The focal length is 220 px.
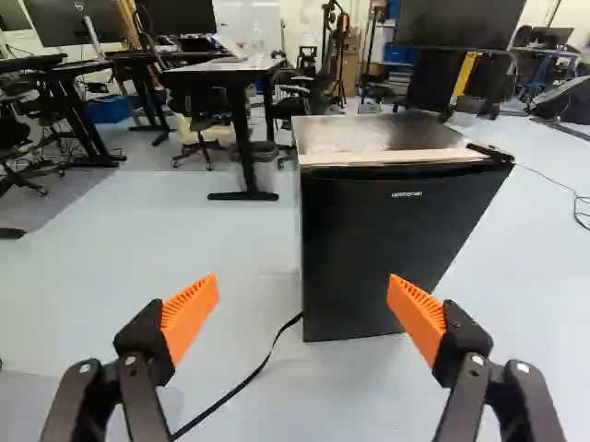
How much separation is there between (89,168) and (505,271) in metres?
3.45

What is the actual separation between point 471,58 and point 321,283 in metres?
4.90

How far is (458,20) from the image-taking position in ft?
7.42

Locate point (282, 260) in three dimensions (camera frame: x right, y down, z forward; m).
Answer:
(-0.124, 0.168, 1.250)

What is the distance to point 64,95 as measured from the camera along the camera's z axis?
1.59 meters

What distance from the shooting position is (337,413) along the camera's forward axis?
0.74 meters

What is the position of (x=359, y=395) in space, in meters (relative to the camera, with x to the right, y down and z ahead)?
(0.196, 0.594, 0.787)

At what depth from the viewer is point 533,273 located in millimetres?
1257

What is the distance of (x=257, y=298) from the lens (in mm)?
1063

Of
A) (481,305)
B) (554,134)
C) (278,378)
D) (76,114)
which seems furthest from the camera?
(554,134)

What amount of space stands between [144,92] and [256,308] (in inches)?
127.09

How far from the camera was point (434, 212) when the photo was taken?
0.53 m

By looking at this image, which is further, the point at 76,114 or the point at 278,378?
the point at 76,114

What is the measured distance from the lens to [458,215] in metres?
0.55

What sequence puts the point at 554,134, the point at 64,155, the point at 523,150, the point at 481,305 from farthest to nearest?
1. the point at 554,134
2. the point at 523,150
3. the point at 64,155
4. the point at 481,305

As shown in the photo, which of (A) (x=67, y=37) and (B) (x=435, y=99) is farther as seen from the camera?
(B) (x=435, y=99)

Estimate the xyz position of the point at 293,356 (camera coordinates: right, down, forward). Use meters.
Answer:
(-0.043, 0.503, 0.875)

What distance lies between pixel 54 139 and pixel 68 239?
217.8 centimetres

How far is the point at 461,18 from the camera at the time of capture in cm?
224.2

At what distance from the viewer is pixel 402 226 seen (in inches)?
21.77

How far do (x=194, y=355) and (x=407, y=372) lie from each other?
0.83 metres

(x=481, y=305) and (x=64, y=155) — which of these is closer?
(x=481, y=305)

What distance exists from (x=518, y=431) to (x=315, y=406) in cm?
86.0
